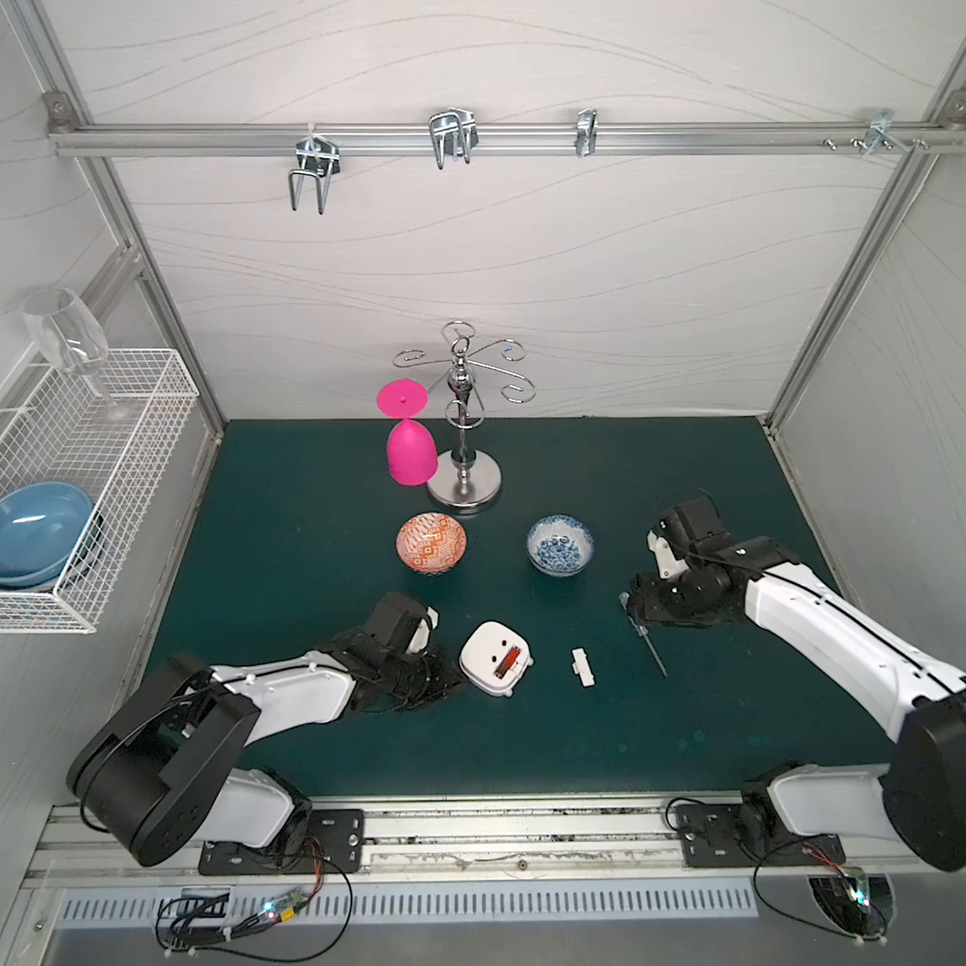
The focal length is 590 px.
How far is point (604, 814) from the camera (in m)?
0.784
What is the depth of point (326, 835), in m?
0.747
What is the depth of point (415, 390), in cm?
86.5
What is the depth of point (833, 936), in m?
0.693
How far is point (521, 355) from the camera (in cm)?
94.6
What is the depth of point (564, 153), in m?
0.805
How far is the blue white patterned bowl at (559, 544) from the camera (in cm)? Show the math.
True span: about 10.7 cm
Edges: (559, 513), (559, 576)
Apparent span = 576 - 513 = 63 px
Depth = focal length * true span / apparent span = 590 * 10.7 / 63 = 100.2 cm
